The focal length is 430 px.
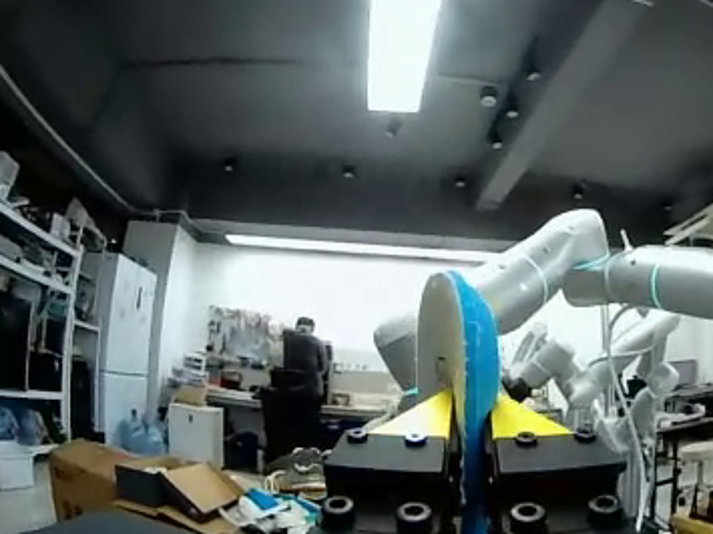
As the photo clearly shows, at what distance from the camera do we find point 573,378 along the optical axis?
4.116 feet

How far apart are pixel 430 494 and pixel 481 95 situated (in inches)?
142.74

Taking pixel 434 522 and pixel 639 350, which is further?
pixel 639 350

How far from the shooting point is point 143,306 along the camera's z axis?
407.6 centimetres

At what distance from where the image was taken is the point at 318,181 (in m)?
4.907

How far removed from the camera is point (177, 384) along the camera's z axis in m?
4.219

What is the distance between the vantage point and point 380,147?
14.026ft

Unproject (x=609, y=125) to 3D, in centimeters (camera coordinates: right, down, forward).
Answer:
(234.2, -136.1, 333.6)

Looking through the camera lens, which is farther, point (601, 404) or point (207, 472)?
point (601, 404)

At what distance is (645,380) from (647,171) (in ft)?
12.117

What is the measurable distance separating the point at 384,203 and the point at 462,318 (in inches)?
186.13

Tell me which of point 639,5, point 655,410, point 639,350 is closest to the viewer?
point 639,350

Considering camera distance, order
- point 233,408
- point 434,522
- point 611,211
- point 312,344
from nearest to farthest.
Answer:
point 434,522 < point 312,344 < point 233,408 < point 611,211

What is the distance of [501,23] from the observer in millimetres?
2479

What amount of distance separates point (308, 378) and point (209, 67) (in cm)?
272.2

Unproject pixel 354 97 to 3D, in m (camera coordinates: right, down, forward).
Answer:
(-0.071, -1.479, 3.549)

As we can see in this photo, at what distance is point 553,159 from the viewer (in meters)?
4.072

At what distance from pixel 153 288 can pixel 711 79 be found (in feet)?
18.983

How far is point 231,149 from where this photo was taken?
15.013 feet

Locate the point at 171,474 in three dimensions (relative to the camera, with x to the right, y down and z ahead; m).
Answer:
(-0.677, 0.695, 1.236)

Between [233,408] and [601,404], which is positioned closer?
[601,404]

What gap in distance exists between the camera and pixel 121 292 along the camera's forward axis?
3.669m

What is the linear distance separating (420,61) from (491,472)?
2103 mm
